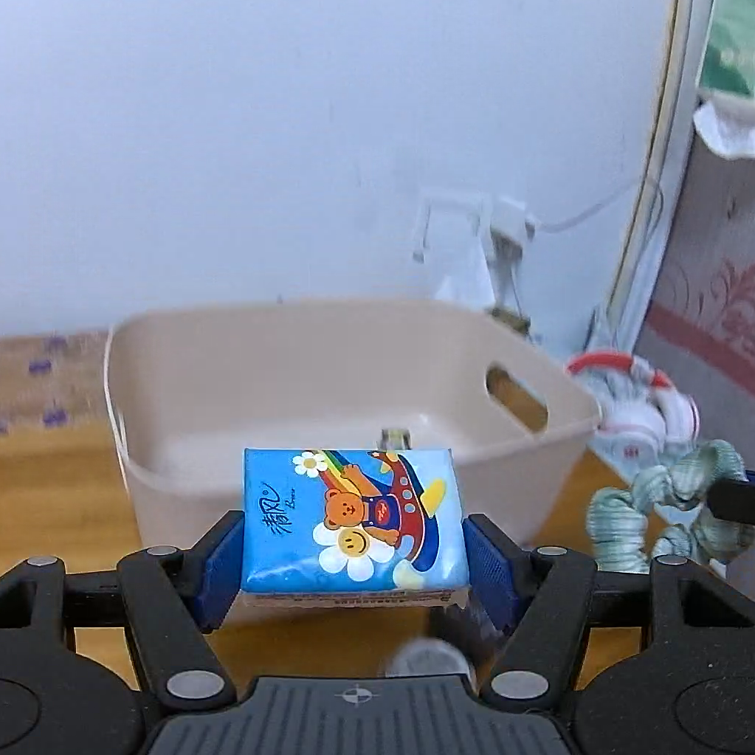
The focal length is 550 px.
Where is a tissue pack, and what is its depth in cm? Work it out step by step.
Location: (341, 528)
Edge pixels: (244, 527), (461, 527)
Apparent size = 461 − 244 = 217 px
True size ≈ 5.5 cm
Distance from the camera = focal length × true size / apparent size = 550 × 5.5 / 217 = 13.9 cm
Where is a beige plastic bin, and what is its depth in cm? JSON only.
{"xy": [218, 381], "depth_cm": 41.1}
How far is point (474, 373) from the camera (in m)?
0.46
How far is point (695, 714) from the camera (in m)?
0.05
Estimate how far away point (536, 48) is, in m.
0.59
